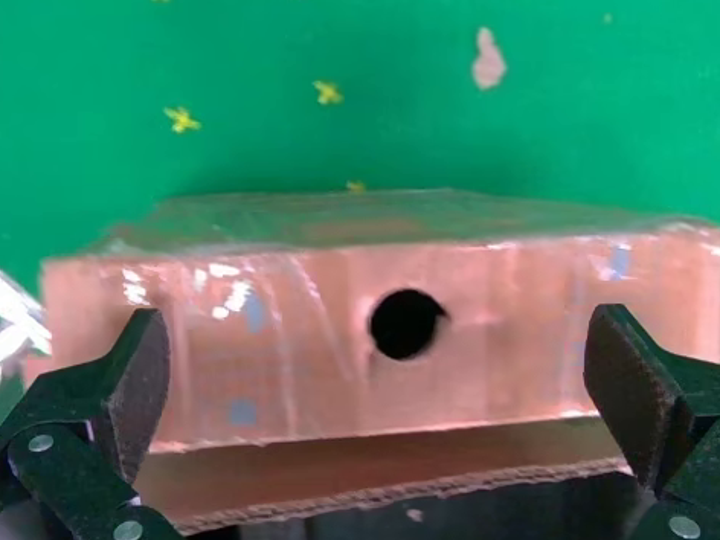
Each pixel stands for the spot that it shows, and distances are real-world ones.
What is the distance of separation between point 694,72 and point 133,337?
378mm

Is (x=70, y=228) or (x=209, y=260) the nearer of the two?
(x=209, y=260)

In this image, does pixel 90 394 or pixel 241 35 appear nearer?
pixel 90 394

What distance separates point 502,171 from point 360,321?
25.5 centimetres

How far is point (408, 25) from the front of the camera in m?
0.37

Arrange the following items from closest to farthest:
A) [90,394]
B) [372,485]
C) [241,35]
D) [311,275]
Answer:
[90,394] → [311,275] → [372,485] → [241,35]

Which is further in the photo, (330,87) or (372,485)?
(330,87)

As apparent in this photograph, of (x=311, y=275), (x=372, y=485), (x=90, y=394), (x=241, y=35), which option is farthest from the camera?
(x=241, y=35)

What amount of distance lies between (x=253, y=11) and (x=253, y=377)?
26.0cm

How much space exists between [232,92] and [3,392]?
0.737 ft

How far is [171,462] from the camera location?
0.25 meters

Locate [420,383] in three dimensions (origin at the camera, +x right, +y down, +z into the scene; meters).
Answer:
(0.015, 0.028, 0.166)

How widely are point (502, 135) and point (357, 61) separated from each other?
93 mm

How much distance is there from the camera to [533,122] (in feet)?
1.27

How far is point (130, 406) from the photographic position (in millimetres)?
118

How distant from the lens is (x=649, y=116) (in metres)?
0.40

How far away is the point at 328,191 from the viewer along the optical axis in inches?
15.04

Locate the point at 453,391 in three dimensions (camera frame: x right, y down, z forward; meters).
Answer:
(0.023, 0.031, 0.168)

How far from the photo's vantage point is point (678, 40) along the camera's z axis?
15.31 inches

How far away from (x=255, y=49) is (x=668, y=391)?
30.4 cm

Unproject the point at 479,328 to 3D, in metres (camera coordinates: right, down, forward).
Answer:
(0.029, 0.015, 0.166)

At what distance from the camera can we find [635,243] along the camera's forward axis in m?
0.17

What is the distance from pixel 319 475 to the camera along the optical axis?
229 millimetres
